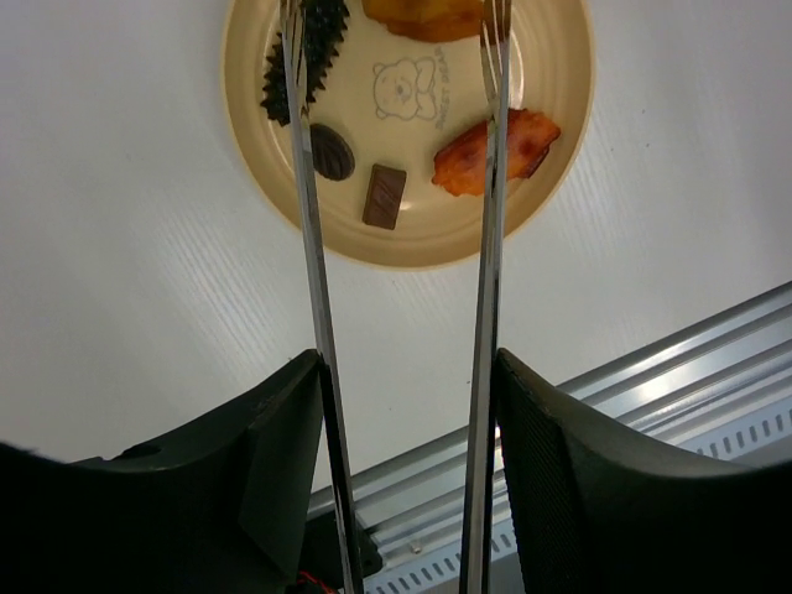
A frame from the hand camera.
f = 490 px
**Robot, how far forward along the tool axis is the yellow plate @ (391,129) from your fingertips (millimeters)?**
177 mm

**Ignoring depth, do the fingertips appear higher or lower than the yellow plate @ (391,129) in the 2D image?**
Lower

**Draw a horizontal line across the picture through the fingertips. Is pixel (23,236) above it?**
Yes

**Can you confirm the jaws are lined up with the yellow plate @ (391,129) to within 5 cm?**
Yes

